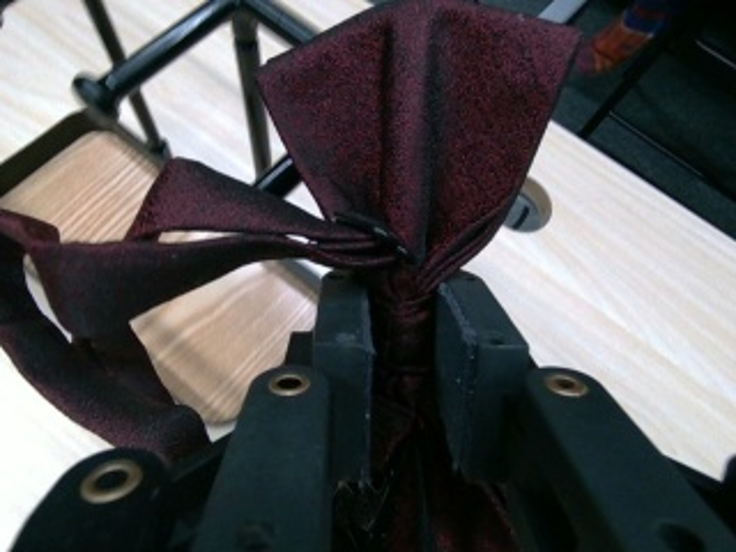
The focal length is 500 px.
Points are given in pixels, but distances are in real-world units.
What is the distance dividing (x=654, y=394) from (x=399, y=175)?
30.7cm

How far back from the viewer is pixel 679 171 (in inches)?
48.37

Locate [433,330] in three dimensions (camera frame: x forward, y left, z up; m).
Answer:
(0.097, -0.013, -0.010)

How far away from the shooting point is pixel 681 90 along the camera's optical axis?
1.337 meters

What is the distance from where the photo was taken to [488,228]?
0.093 meters

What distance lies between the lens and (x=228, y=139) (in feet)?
1.129

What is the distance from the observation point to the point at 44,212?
0.296 m

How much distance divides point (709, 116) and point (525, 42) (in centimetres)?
154.7

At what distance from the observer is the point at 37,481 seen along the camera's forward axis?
0.809 feet

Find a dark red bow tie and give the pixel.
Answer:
[419,127]

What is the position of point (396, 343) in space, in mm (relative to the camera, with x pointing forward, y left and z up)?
(97, -5, -13)

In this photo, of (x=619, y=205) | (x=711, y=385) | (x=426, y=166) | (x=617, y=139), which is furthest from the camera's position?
(x=617, y=139)

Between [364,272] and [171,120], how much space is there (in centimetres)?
30.1

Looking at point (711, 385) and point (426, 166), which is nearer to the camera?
point (426, 166)

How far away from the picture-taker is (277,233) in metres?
0.093

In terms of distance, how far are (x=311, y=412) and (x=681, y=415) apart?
33.4 cm

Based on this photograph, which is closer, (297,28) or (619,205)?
(297,28)

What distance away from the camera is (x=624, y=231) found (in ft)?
1.212
